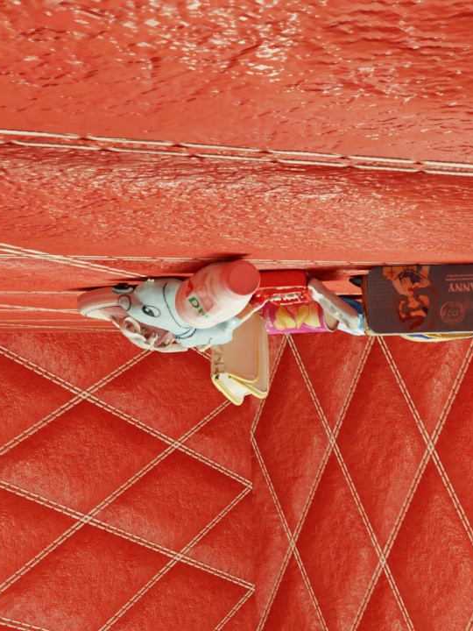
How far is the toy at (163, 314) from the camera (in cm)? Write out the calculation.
Opposite edges: (129, 287), (228, 343)
Physical size ≈ 15.5 cm
Apparent size = √((228 - 129)² + (343 - 287)²) = 114 px
Focal length ≈ 800 px
Depth = focal length · physical size / apparent size = 800 · 15.5 / 114 = 108.8 cm
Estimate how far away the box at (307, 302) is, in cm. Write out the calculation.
Opposite edges: (251, 304), (352, 305)
Physical size ≈ 13.8 cm
Apparent size = √((352 - 251)² + (305 - 304)²) = 101 px
Depth = focal length · physical size / apparent size = 800 · 13.8 / 101 = 109.3 cm
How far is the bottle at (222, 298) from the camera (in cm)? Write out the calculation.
Opposite edges: (176, 312), (259, 272)
Physical size ≈ 10.7 cm
Apparent size = √((259 - 176)² + (312 - 272)²) = 92 px
Depth = focal length · physical size / apparent size = 800 · 10.7 / 92 = 93.0 cm
